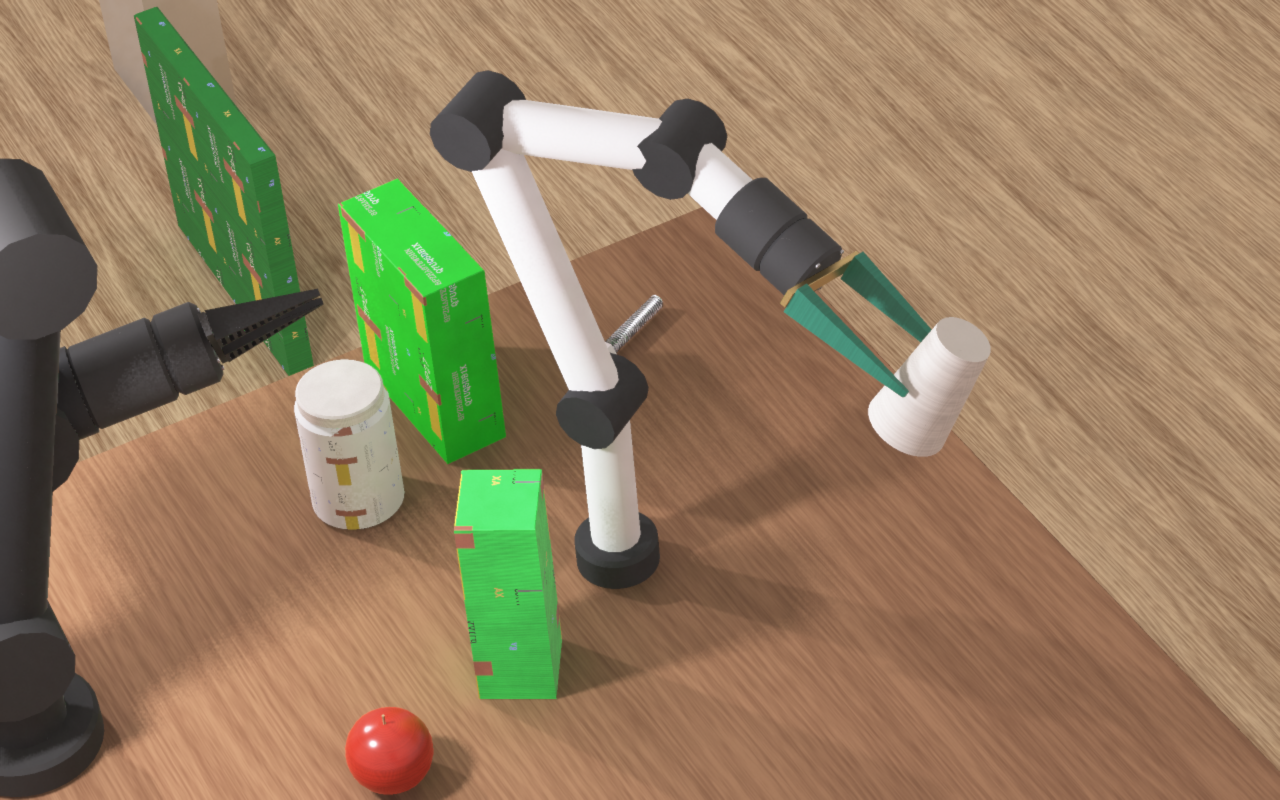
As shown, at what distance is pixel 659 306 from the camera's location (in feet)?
10.308

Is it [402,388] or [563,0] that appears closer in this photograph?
[402,388]

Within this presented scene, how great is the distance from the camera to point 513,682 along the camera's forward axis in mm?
2775

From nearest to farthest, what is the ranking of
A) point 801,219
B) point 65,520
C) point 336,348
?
point 801,219, point 65,520, point 336,348

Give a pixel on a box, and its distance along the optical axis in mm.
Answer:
(508, 583), 2691 mm

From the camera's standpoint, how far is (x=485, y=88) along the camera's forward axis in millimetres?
2603

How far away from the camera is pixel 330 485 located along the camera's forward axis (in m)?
2.917

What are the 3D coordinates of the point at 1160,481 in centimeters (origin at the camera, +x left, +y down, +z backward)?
(-66.6, 10.4, -408.6)

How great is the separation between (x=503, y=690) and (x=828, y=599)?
305 millimetres

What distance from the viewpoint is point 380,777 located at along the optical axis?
268.0cm

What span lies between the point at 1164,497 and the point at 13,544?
6.182 ft

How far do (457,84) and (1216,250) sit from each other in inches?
46.17

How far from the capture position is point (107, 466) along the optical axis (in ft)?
9.988

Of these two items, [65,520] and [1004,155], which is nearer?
[65,520]

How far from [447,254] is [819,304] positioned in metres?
0.493

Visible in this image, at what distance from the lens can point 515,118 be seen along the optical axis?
259.8 centimetres

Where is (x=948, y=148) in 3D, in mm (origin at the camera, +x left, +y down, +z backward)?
(-446, -364, -4614)

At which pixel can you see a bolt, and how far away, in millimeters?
(634,324), 3118 millimeters

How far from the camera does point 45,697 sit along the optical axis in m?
2.690
